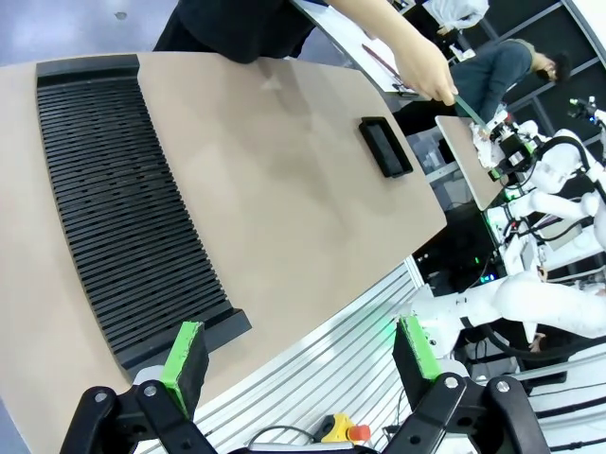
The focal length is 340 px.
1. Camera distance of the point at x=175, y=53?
590 mm
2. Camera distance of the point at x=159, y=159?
475 mm
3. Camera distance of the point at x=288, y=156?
689 mm
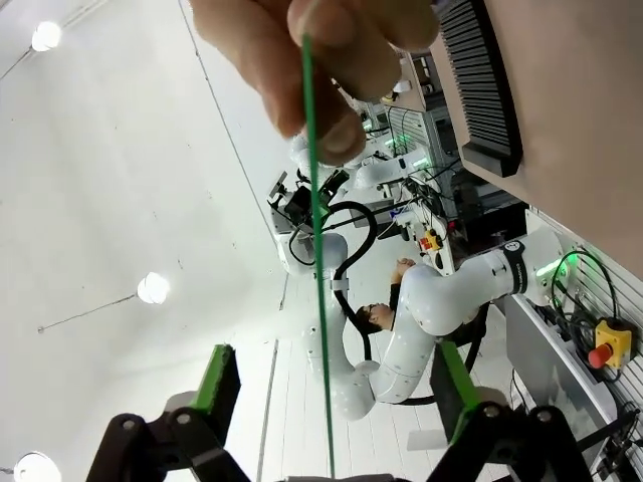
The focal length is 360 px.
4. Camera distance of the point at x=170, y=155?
4623 mm
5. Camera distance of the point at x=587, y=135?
345 mm
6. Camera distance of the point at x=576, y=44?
288 mm
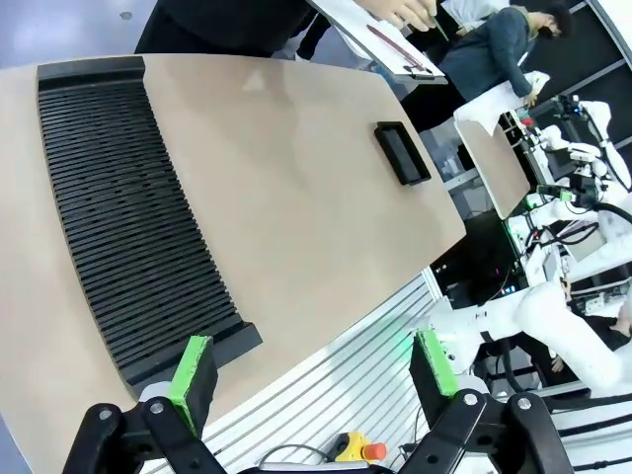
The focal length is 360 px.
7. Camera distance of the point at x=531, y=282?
1763 mm
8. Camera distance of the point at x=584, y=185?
733 mm
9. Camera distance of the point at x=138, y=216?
424 mm
